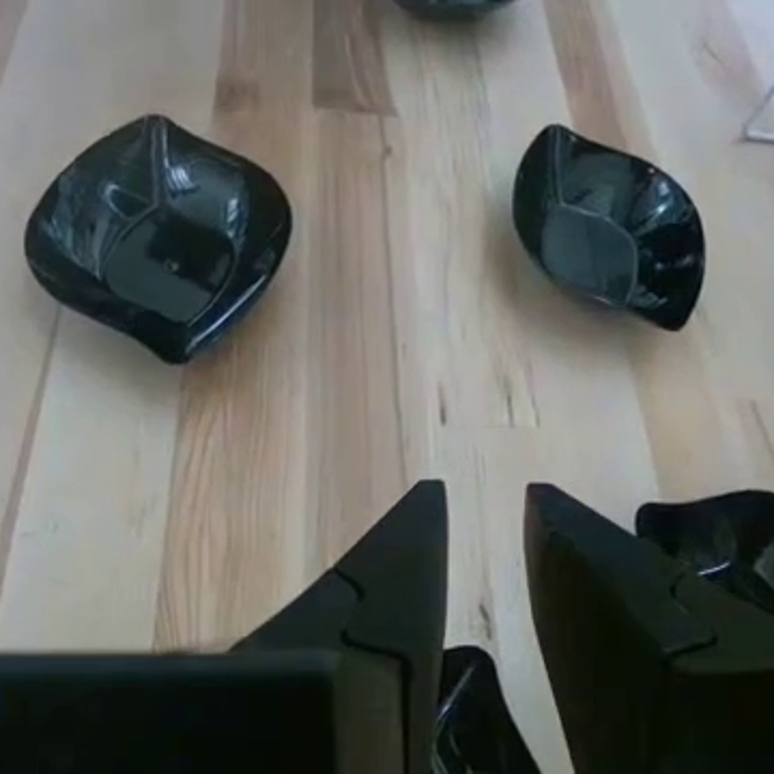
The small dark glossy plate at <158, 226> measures 8.3 centimeters across.
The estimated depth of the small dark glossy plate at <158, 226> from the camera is 25.7 centimeters.
